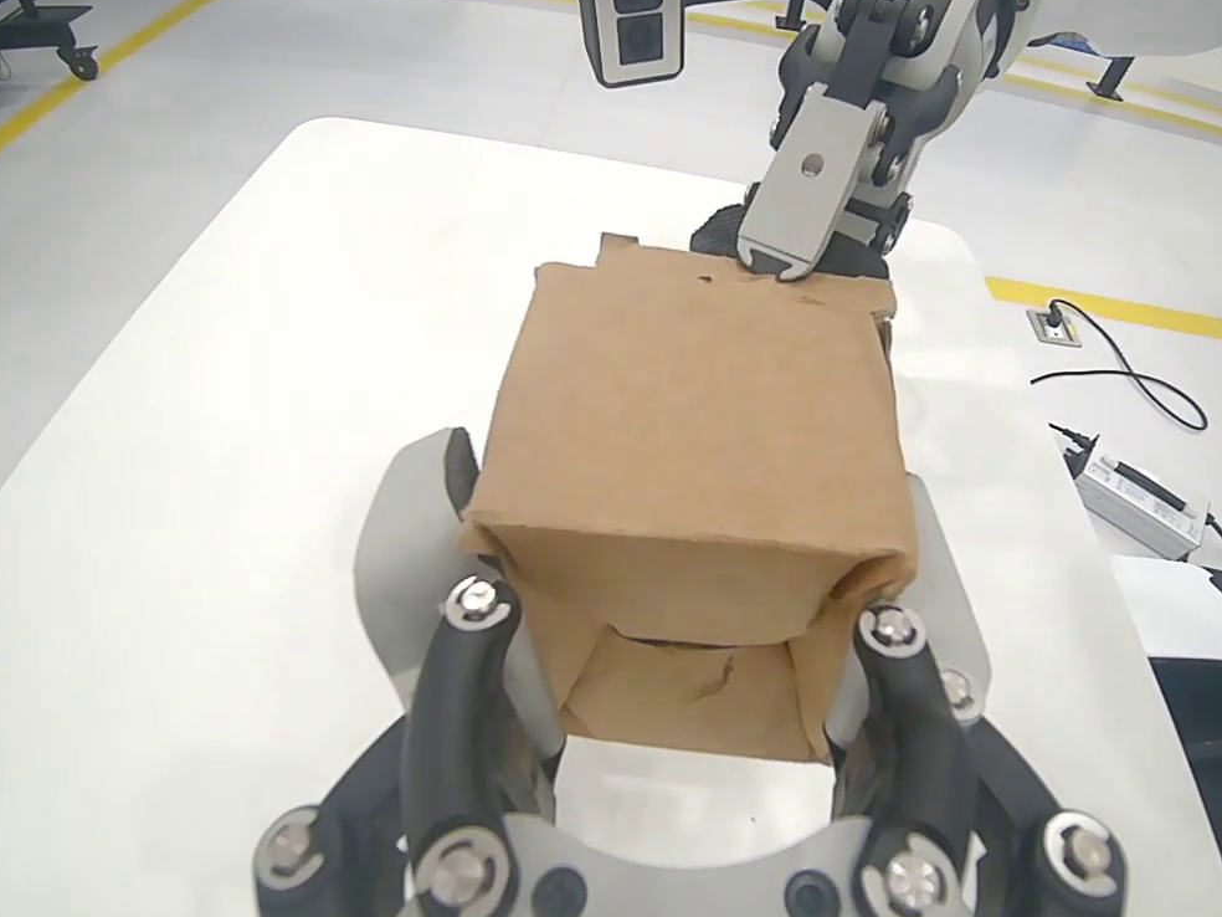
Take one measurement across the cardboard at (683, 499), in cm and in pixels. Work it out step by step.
Physical size: about 7.0 cm
Endpoints: (484, 466), (915, 538)
Size in pixels = sqrt((915 - 484)^2 + (538 - 466)^2) = 437 px
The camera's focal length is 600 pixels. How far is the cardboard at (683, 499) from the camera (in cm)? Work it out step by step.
Depth = focal length * physical size / size in pixels = 600 * 7.0 / 437 = 9.6 cm
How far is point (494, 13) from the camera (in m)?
2.209
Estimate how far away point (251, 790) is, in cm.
21.3
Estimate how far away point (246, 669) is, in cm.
23.8
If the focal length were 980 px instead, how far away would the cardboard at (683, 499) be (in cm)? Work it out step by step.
Depth = focal length * physical size / size in pixels = 980 * 7.0 / 437 = 15.7 cm
